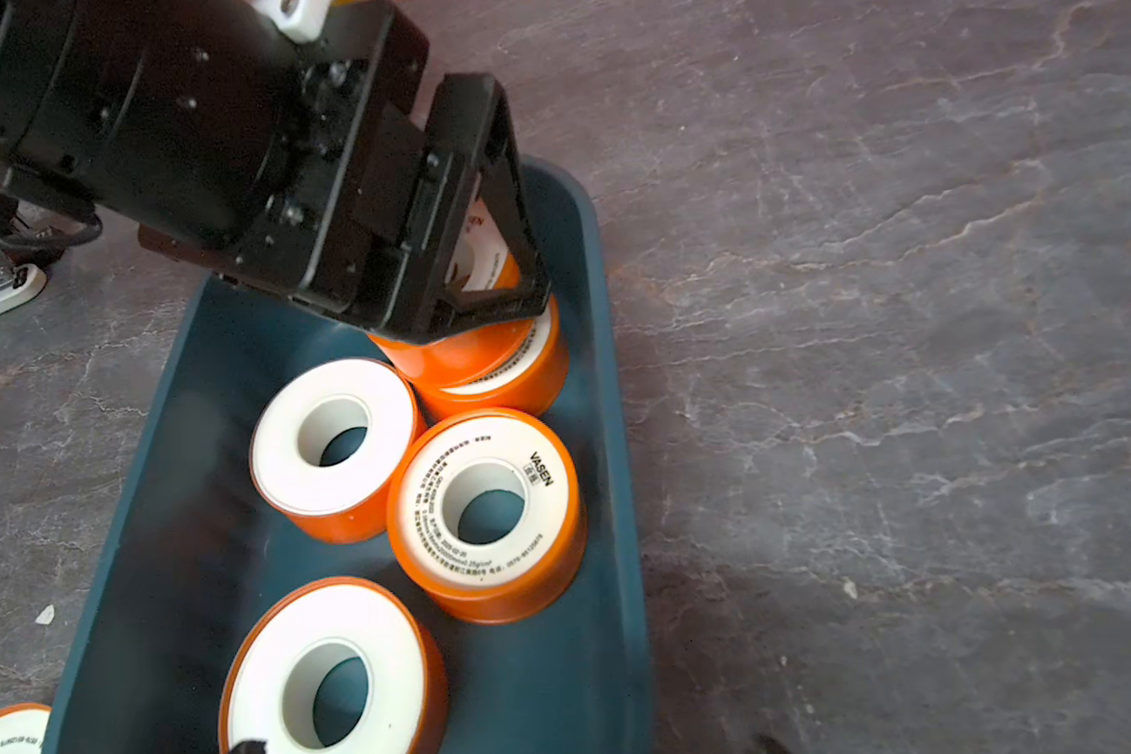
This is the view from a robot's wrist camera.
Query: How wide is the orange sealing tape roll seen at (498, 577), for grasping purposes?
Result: 2.7 in
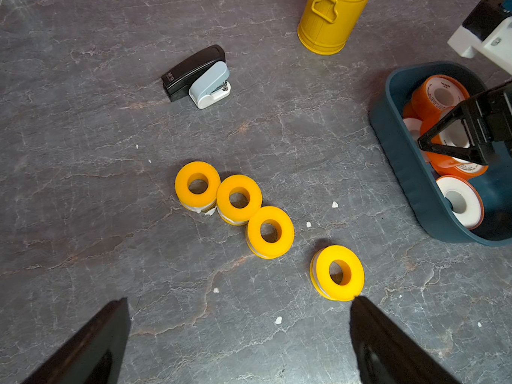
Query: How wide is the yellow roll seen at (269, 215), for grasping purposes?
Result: 2.4 in
